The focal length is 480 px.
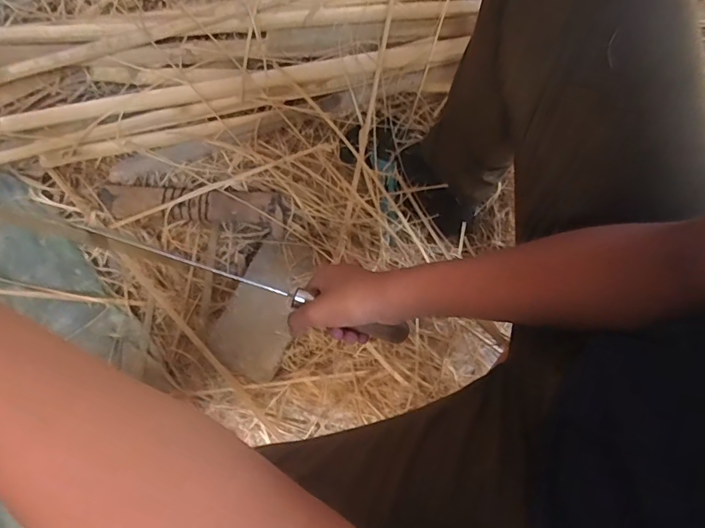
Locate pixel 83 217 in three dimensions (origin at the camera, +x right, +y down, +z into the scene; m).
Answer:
(-0.410, -0.073, 0.756)

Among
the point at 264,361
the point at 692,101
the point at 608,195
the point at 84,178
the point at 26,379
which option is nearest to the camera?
the point at 26,379

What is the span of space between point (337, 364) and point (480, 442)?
379mm

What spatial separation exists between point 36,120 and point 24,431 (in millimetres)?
700

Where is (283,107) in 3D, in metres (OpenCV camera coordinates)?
(-0.095, -0.223, 0.680)

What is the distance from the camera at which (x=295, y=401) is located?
0.73m

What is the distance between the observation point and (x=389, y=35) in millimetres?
664

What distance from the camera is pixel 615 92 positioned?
34.0 cm

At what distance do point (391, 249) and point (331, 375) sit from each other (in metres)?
0.21

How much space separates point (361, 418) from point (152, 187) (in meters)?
0.48

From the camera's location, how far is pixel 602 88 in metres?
0.34

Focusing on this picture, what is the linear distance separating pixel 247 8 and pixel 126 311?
1.544ft

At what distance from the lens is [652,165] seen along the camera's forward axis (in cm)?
36.4

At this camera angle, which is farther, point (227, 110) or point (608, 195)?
point (227, 110)

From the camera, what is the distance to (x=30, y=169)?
2.546 feet

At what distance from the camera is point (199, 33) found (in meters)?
0.69

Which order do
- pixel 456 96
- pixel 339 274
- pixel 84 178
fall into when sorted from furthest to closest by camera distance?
pixel 84 178 → pixel 456 96 → pixel 339 274

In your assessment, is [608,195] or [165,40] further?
[165,40]

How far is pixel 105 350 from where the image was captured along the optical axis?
27.40 inches

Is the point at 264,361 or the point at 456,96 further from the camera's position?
the point at 264,361

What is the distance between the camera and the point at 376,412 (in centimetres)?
72.7

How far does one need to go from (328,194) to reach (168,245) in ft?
0.88

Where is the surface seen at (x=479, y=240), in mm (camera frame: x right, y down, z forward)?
(198, -37, 722)
